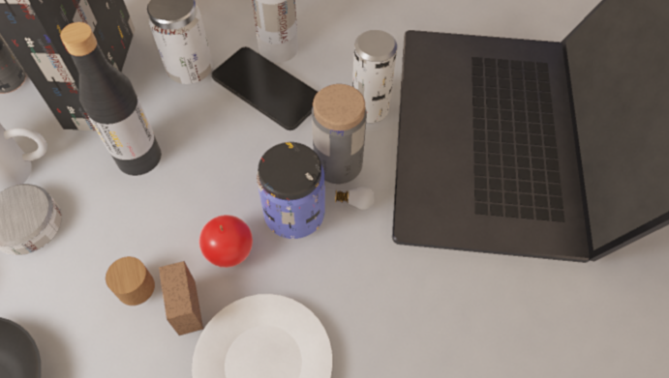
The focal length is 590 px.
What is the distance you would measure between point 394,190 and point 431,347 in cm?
20.4

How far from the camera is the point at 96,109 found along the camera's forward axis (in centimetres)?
66.0

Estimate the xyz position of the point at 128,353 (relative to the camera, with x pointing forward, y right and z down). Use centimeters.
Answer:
(66.7, -23.0, 18.4)

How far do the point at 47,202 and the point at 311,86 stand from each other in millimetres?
382

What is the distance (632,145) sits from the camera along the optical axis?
2.258ft

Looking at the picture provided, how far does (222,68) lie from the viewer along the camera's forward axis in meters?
0.865

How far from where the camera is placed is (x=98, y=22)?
2.562 feet

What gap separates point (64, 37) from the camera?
0.593 metres

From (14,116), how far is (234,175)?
332 mm

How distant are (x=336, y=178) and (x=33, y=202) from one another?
0.372 meters

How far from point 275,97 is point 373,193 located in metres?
0.212

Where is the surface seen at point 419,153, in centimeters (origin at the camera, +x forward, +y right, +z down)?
(78.8, 11.4, -4.8)

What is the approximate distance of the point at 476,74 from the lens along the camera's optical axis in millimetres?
855

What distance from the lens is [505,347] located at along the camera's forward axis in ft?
2.206

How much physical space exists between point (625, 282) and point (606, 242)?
0.206 ft

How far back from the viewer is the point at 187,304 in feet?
2.070

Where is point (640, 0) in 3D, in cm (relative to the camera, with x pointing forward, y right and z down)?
(73.7, 38.4, -23.7)

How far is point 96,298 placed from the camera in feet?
2.291
